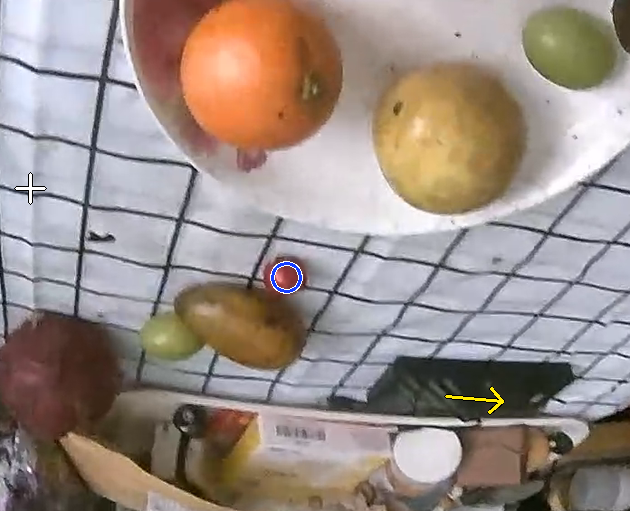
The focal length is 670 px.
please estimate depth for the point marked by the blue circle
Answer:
34.8 cm
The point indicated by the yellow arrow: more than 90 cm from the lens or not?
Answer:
no
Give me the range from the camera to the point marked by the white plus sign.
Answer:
30.4 cm
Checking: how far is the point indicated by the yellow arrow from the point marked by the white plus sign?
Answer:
36.4 cm
